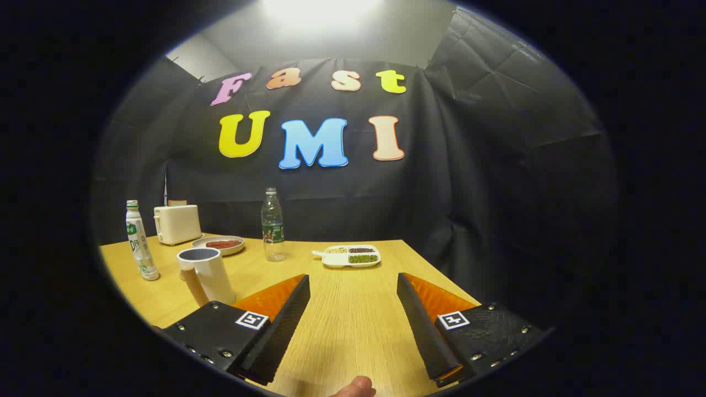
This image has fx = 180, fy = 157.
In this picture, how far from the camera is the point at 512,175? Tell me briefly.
564 mm from the camera.

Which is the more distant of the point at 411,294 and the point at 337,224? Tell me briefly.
the point at 337,224

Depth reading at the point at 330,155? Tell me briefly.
Estimated at 857 mm.

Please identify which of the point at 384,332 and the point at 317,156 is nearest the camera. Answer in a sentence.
Pretty sure it's the point at 384,332.

